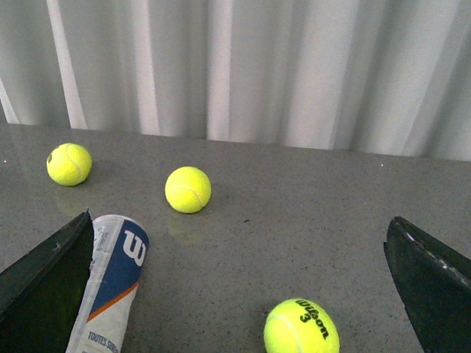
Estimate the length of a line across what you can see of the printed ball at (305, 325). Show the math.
True span ≈ 6.3 cm
Edge pixels: (265, 325), (334, 325)
Span in pixels = 334 - 265 = 69 px
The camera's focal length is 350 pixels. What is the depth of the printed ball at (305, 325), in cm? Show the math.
Distance = focal length * true span / span in pixels = 350 * 6.3 / 69 = 32.0 cm
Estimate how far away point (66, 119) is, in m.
0.758
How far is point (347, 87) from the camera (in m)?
0.638
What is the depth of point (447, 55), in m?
0.581
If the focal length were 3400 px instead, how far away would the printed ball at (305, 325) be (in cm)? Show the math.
Distance = focal length * true span / span in pixels = 3400 * 6.3 / 69 = 310.4 cm
